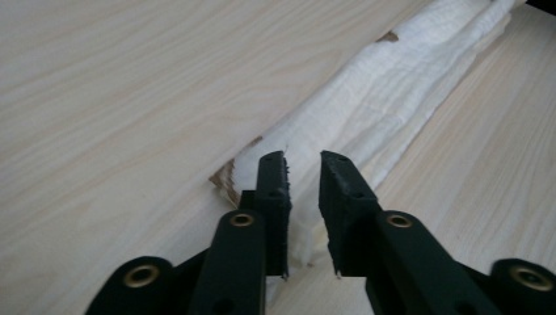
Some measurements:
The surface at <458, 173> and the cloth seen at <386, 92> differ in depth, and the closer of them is the surface at <458, 173>.
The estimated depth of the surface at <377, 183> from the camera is 17.5 cm.
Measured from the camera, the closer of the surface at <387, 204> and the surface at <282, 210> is the surface at <282, 210>.
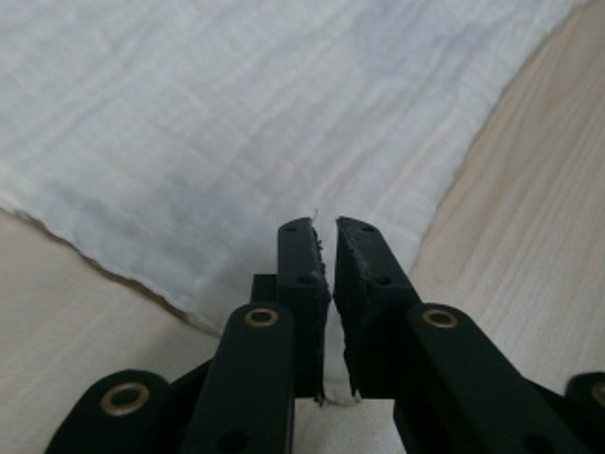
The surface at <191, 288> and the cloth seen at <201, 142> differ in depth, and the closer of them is the surface at <191, 288>.
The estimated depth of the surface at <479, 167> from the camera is 15.9 cm.
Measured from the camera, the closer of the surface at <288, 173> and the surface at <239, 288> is the surface at <239, 288>.
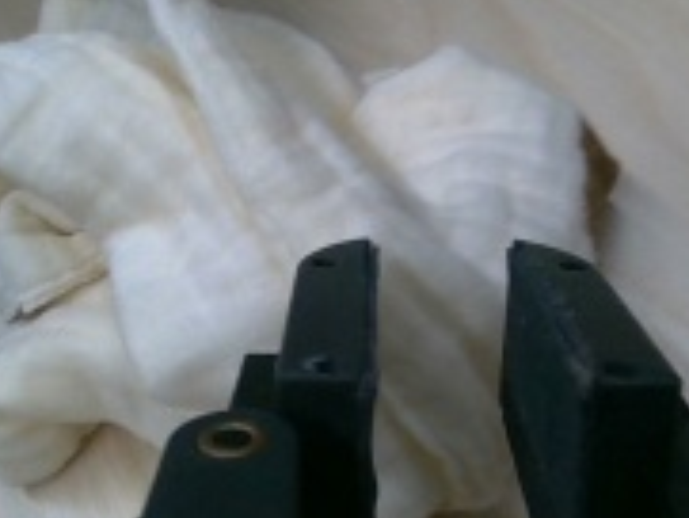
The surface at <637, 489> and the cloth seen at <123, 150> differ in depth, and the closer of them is the surface at <637, 489>.
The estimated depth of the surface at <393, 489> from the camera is 10.7 cm.
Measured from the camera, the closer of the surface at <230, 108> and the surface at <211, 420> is the surface at <211, 420>.
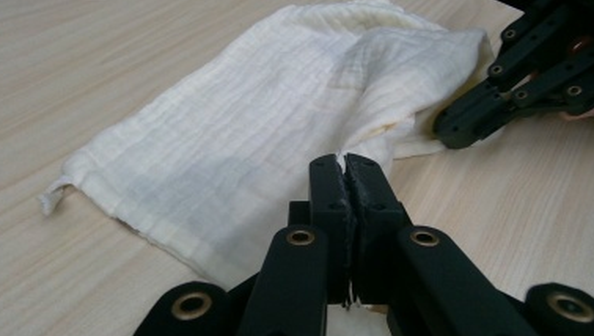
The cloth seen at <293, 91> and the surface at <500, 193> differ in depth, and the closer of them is the surface at <500, 193>.
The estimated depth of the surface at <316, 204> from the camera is 8.3 cm.
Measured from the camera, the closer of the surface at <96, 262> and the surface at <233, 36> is the surface at <96, 262>.
